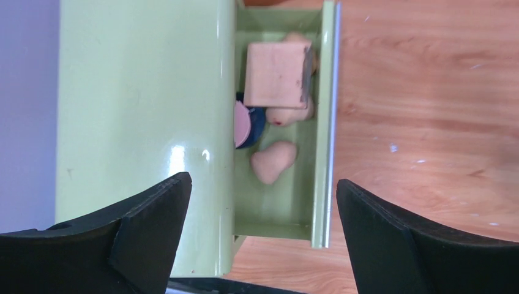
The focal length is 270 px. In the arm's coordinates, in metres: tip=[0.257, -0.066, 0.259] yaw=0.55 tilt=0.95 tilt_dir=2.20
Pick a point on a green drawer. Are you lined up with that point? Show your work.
Green drawer: at (324, 122)
Going straight down, the gripper lands at: (277, 177)
Error right in the image ≈ 0.047 m
Error up in the image ≈ 0.053 m
Image right, in the arm's axes = (cos(yaw), sin(yaw)) = (cos(0.55), sin(0.55)) = (0.853, 0.523)
Image up, in the arm's axes = (-sin(yaw), cos(yaw)) = (-0.523, 0.853)
Move = error right × image right + error up × image up = 0.047 × (0.853, 0.523) + 0.053 × (-0.523, 0.853) = (0.012, 0.070) m
New position = tip + move = (0.257, -0.066) + (0.012, 0.070) = (0.269, 0.004) m
Distance to move = √(0.012² + 0.070²) = 0.071 m
Lined up (within 0.02 m)? 0.071 ≥ 0.02, so no
